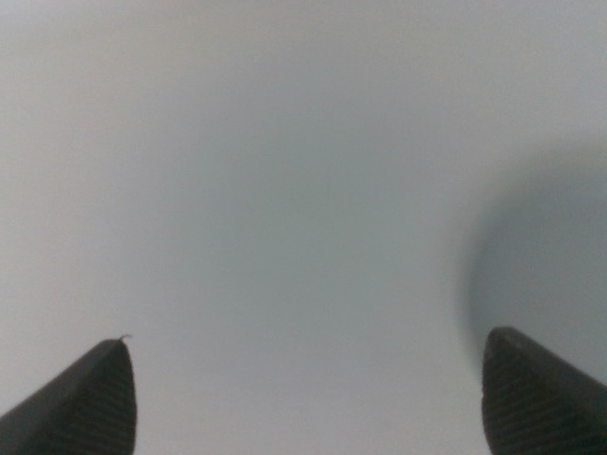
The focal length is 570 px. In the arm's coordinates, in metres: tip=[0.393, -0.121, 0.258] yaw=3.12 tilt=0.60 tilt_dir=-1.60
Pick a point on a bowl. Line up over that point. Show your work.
Bowl: at (596, 278)
Going straight down, the gripper lands at: (304, 367)
Error right in the picture ≈ 0.186 m
Error up in the picture ≈ 0.049 m
Picture right, in the arm's axes = (cos(yaw), sin(yaw)) = (cos(3.12), sin(3.12)) = (-1.000, 0.022)
Picture up, in the arm's axes = (-sin(yaw), cos(yaw)) = (-0.022, -1.000)
Move = error right * picture right + error up * picture up = 0.186 * (-1.000, 0.022) + 0.049 * (-0.022, -1.000) = (-0.187, -0.045) m
Target = tip + move = (0.393, -0.121) + (-0.187, -0.045) = (0.206, -0.166) m
Distance to move = sqrt((-0.187)^2 + (-0.045)^2) = 0.192 m
Already lined up (within 0.02 m)? 0.192 >= 0.02, so no
